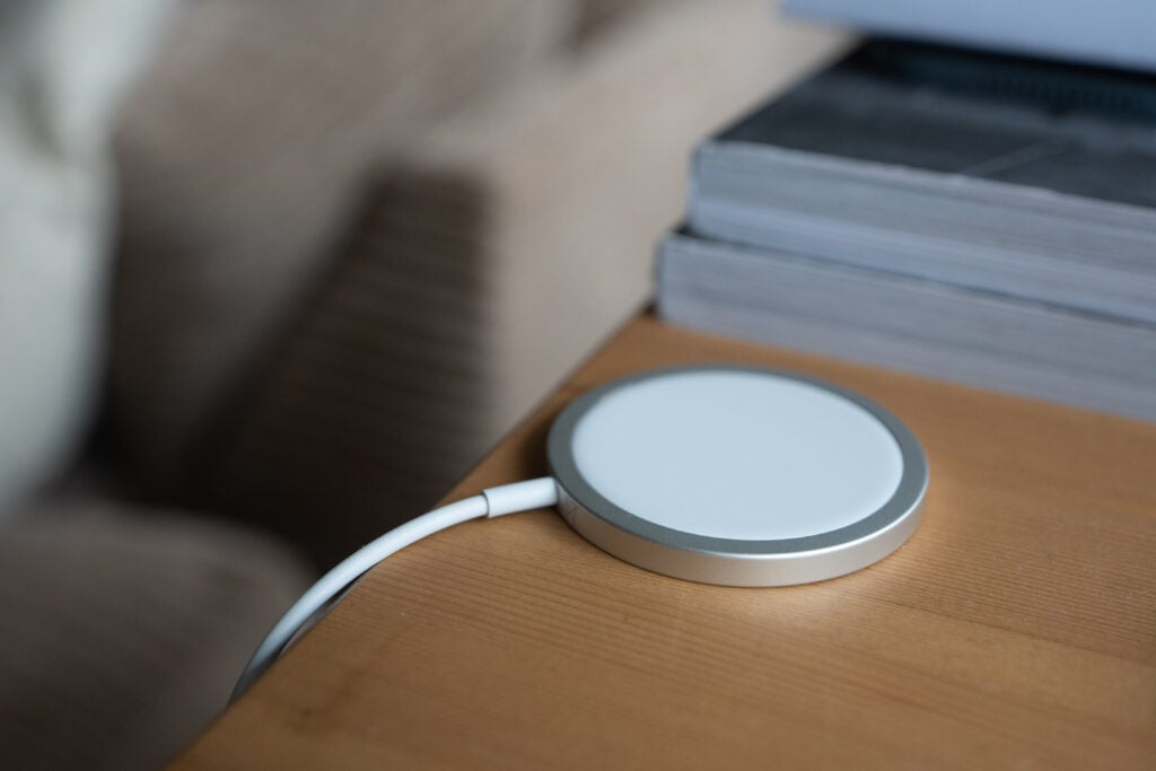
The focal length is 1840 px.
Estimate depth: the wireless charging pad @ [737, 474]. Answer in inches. 10.8 inches
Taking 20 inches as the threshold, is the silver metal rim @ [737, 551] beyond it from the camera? Nope
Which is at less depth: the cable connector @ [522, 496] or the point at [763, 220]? The cable connector @ [522, 496]
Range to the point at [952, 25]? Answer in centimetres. 33.8 centimetres
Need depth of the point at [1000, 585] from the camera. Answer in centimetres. 26.1 centimetres
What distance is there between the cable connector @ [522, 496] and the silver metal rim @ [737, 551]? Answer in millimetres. 35 millimetres
